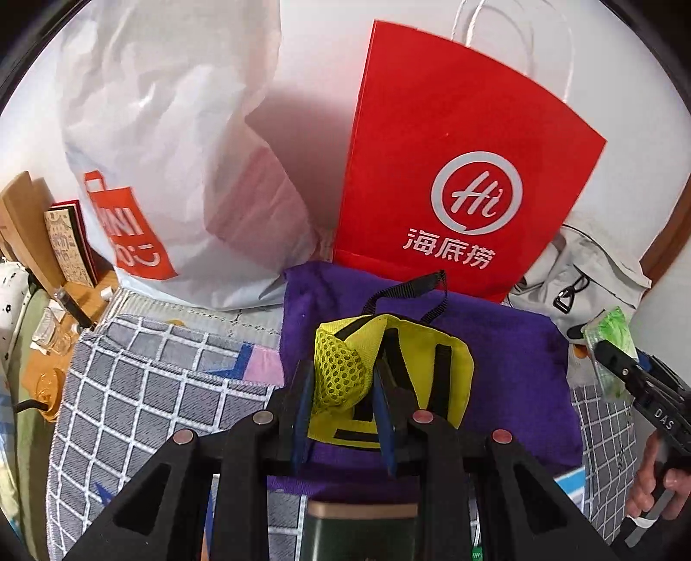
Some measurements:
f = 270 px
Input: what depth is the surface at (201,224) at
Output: 13.9 centimetres
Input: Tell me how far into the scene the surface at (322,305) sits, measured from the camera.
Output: 25.6 centimetres
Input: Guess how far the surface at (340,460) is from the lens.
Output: 19.2 centimetres
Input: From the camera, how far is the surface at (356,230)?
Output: 24.7 centimetres
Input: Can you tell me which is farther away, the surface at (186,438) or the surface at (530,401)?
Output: The surface at (530,401)
